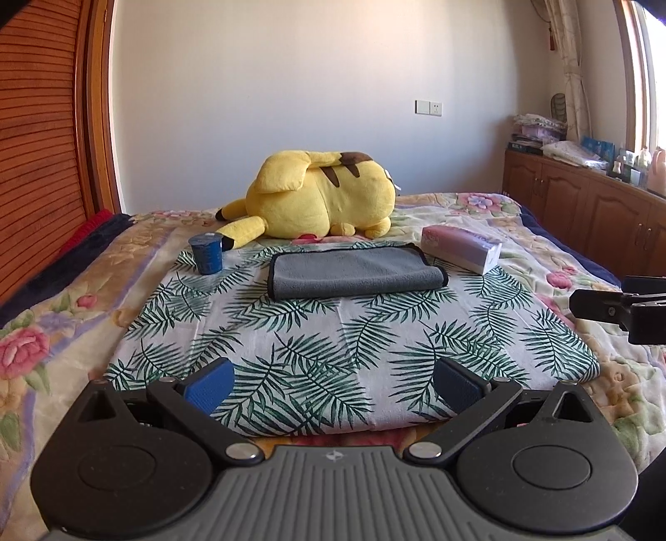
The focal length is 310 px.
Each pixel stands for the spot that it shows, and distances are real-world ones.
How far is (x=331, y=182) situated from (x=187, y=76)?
1.33 metres

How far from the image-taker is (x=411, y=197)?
3.369ft

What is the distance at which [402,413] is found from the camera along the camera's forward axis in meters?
0.27

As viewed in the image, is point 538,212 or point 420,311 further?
point 538,212

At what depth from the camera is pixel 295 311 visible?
43.4 centimetres

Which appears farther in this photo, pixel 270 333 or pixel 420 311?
pixel 420 311

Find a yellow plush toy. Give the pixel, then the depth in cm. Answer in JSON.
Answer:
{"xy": [321, 196], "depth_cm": 72.4}

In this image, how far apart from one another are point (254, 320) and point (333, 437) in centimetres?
19.8

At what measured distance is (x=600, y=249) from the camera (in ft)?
3.35

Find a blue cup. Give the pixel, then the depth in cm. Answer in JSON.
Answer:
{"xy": [206, 254], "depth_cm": 51.5}

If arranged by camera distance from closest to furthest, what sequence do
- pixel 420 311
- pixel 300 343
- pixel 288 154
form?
pixel 300 343
pixel 420 311
pixel 288 154

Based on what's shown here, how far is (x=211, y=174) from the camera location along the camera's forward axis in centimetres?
157.2

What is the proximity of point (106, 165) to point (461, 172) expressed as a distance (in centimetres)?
213.4

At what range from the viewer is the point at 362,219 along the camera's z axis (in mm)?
758

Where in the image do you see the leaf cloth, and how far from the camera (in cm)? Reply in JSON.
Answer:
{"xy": [333, 341], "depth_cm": 37.6}

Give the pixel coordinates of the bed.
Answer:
[63, 300]

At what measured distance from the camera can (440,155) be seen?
1655mm

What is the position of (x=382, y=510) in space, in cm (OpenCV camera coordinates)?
(0.8, 3.9, 4.4)

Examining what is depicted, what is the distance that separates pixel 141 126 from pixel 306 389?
183.5 cm

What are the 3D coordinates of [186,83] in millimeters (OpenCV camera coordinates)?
(-826, -1128, 1280)

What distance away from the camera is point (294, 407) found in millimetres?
280

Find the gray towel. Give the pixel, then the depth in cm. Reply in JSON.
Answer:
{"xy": [354, 273], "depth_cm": 51.8}

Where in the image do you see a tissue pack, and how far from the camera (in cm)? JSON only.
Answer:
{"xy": [462, 248], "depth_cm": 55.4}
